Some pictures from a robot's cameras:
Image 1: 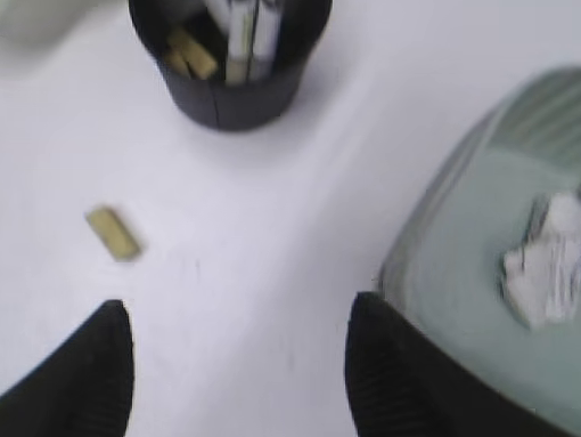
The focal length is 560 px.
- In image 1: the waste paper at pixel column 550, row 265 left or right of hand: right
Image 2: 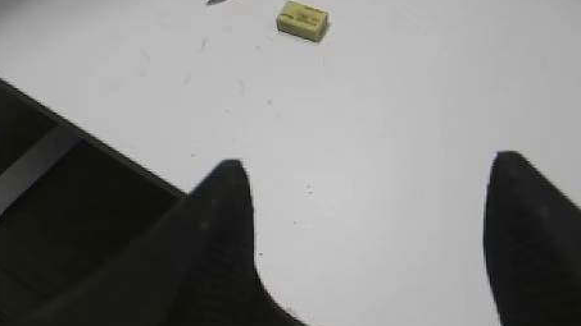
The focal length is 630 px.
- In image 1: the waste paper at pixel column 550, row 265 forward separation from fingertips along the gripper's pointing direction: 16 centimeters
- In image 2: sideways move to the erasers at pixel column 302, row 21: left: 4 centimeters
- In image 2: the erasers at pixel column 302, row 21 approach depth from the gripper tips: 32 centimeters
